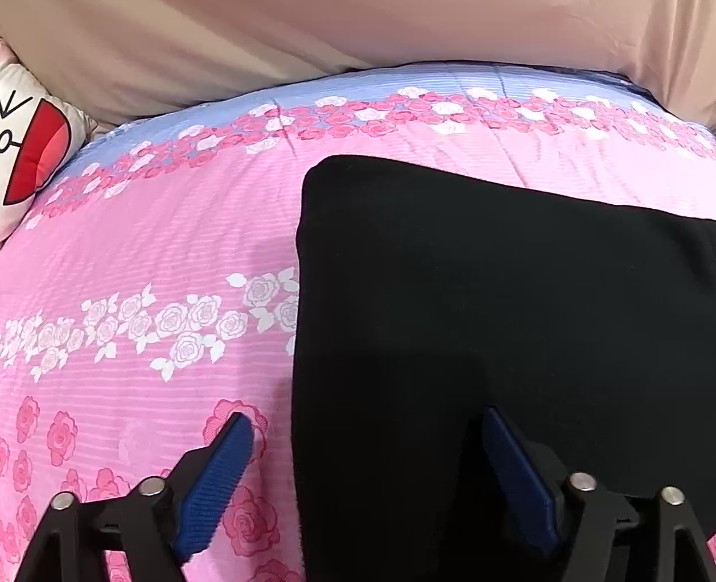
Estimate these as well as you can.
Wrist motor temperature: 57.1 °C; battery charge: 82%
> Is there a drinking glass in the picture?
No, there isn't one.
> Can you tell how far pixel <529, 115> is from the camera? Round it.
13 inches
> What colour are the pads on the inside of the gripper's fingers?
The pads are blue.
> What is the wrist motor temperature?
The wrist motor temperature is 57.1 °C.
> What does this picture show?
A gripper with two fingers is over a piece of black fabric lying on a pink flowered sheet, with part of a white cartoon pillow at the left.
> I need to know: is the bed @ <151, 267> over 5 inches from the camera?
Yes
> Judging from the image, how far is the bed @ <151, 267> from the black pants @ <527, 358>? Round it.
10 inches
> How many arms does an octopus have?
An octopus has eight arms.
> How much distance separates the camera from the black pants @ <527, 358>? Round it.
5 inches
